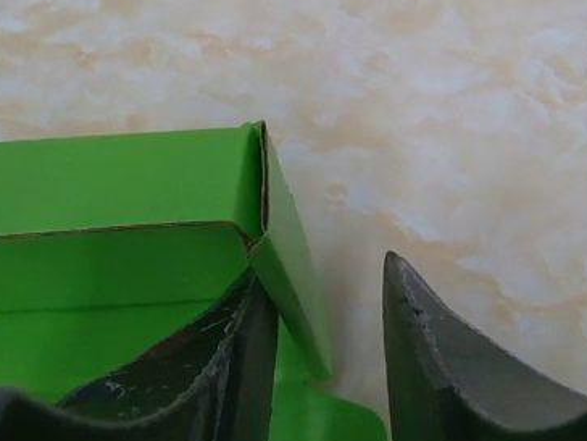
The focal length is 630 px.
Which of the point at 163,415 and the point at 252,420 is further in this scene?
the point at 252,420

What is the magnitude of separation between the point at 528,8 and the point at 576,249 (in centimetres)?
9.3

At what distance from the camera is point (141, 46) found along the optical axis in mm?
231

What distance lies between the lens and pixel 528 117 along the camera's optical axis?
20.9cm

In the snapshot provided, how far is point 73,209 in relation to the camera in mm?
109

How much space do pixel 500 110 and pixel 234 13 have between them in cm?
10.3

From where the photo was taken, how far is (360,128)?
213 millimetres

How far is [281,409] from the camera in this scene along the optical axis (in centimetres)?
17.7

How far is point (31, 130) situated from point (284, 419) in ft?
0.430

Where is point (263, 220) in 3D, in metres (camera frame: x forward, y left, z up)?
(0.112, 0.005, 0.000)

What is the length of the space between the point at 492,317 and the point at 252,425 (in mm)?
118

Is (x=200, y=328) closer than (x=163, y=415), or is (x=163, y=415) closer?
(x=163, y=415)

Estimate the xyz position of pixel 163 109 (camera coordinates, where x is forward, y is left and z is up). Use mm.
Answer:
(222, 45, 39)

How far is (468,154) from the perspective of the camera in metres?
0.207

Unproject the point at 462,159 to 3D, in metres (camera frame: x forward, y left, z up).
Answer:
(0.206, -0.056, 0.020)

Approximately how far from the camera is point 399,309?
110 millimetres

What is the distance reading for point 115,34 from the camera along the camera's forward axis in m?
0.234

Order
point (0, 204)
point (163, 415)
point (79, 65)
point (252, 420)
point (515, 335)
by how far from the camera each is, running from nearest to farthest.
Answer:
point (163, 415), point (252, 420), point (0, 204), point (515, 335), point (79, 65)

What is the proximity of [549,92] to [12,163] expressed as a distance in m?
0.171

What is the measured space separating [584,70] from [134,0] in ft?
0.548

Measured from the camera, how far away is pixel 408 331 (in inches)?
3.89

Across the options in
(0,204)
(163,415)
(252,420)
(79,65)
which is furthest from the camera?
(79,65)
